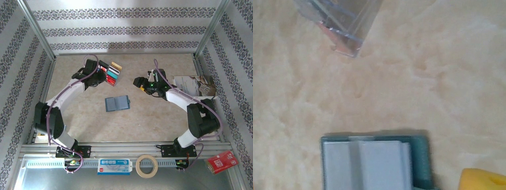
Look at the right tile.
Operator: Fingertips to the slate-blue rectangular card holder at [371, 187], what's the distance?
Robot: It's 169 millimetres.
